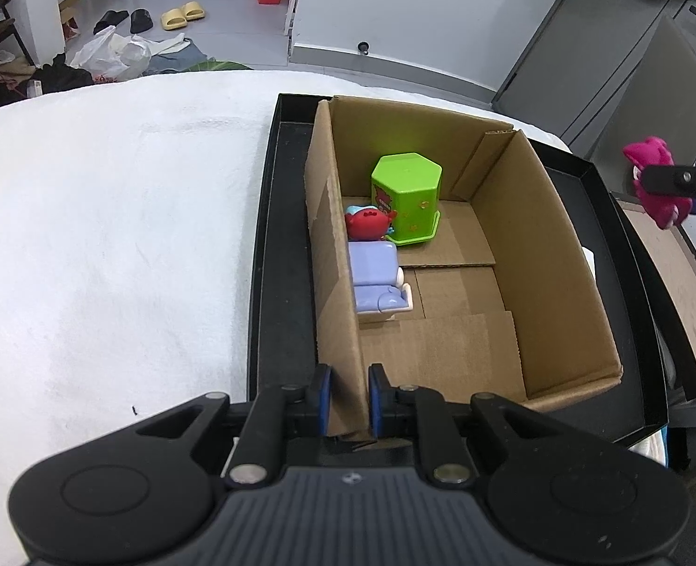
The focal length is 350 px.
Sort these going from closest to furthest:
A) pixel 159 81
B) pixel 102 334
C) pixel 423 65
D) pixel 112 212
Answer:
1. pixel 102 334
2. pixel 112 212
3. pixel 159 81
4. pixel 423 65

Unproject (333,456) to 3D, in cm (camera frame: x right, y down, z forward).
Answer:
(-0.9, 10.7, 19.6)

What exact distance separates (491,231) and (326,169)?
17.0 cm

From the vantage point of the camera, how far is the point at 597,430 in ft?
0.826

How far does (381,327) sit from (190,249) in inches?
5.98

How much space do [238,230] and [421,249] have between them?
14.4cm

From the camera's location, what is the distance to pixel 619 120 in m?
0.450

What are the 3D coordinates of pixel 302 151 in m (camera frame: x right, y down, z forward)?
(-0.043, -0.123, 0.310)

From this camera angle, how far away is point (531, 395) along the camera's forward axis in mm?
219

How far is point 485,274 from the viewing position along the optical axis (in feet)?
0.913

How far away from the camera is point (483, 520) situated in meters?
0.044

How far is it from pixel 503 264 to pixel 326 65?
1272 mm

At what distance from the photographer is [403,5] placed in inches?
38.61

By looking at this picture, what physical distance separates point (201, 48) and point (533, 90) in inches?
53.89

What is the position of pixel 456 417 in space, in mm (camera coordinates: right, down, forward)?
(31, 38, 90)

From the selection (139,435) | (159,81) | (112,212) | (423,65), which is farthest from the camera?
(423,65)

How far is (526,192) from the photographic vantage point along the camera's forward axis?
0.764 ft

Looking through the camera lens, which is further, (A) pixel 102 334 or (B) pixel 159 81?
(B) pixel 159 81

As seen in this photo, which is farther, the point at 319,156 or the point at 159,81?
the point at 159,81

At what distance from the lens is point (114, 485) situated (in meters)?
0.047

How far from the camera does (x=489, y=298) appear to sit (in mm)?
268

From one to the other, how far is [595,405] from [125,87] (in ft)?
2.021
